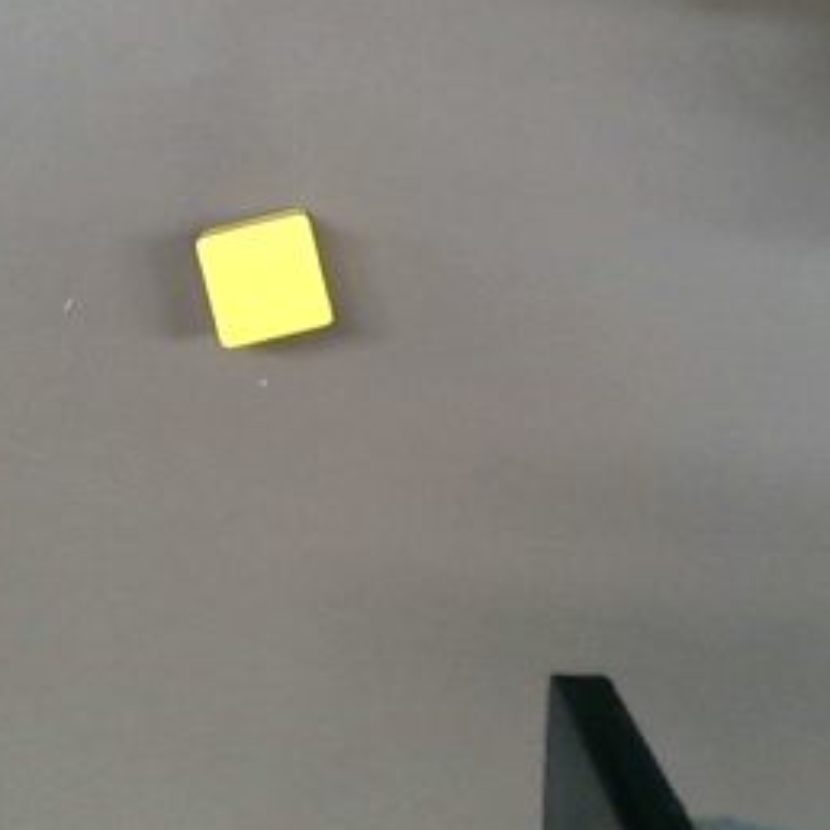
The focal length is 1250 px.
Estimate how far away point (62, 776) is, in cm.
61.2
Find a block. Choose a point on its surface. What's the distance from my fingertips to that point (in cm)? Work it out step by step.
Where the fingertips would meet: pixel (193, 706), depth ~ 16.4 cm
Block: pixel (268, 281), depth ~ 53.9 cm
Ahead = object depth - fingertip depth = 53.9 - 16.4 = 37.5 cm
Right of the fingertips ~ 0.8 cm
Down from the fingertips ~ -4.7 cm
Straight-line distance = sqrt(ahead**2 + right**2 + down**2) = sqrt(37.5**2 + 0.8**2 + (-4.7)**2) = 37.8 cm
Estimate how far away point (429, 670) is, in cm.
60.4
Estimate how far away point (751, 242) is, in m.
0.583
